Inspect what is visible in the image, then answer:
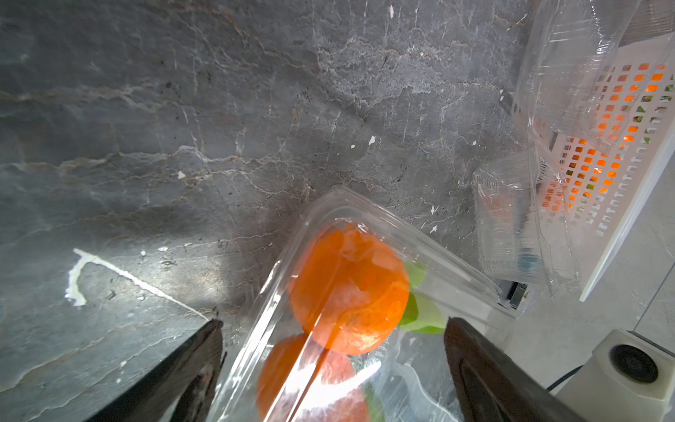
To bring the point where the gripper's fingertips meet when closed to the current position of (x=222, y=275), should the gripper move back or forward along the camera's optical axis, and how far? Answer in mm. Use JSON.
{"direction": "forward", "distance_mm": 36}

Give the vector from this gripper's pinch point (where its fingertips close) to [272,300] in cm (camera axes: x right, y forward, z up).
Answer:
(-4.3, 6.2, -1.1)

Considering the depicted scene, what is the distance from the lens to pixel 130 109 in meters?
0.089

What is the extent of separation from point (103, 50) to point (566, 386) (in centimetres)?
34.2

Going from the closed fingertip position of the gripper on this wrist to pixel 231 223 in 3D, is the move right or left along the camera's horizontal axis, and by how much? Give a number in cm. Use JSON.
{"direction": "left", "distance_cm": 5.6}

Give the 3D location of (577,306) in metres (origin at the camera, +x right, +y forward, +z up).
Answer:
(0.565, 0.553, -0.229)

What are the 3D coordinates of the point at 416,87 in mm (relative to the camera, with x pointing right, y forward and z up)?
(56, 167, 76)

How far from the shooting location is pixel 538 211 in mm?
385

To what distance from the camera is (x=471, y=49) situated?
18.6 cm

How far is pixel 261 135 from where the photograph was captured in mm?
119

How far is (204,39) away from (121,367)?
150 millimetres

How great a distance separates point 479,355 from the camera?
0.248 ft

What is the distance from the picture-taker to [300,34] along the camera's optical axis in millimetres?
114

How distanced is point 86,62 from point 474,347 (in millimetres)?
157

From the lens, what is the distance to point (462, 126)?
0.214 meters

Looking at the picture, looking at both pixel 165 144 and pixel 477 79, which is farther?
pixel 477 79

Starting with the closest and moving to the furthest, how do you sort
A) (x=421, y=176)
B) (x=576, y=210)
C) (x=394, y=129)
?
(x=394, y=129)
(x=421, y=176)
(x=576, y=210)

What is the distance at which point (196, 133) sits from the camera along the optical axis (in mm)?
103

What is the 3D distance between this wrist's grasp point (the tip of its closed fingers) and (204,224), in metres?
0.080

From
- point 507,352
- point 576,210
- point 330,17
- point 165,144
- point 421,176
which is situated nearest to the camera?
point 165,144

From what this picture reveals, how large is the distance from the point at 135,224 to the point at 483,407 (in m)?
0.148

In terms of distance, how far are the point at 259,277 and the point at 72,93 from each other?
0.111 m

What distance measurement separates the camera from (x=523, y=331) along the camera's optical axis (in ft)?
2.067

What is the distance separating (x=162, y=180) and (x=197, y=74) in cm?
4.4

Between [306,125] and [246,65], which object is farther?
[306,125]

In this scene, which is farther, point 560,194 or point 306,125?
point 560,194

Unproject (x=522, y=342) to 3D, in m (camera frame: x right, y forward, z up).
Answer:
(0.497, 0.630, -0.352)
